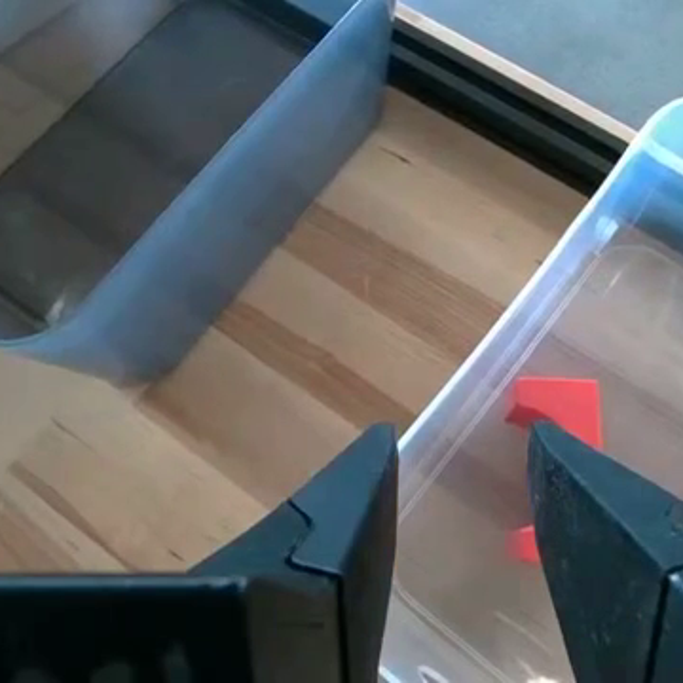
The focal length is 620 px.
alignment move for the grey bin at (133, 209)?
left: 13.1 centimetres; up: 1.7 centimetres
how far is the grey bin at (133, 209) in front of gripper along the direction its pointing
17.6 centimetres
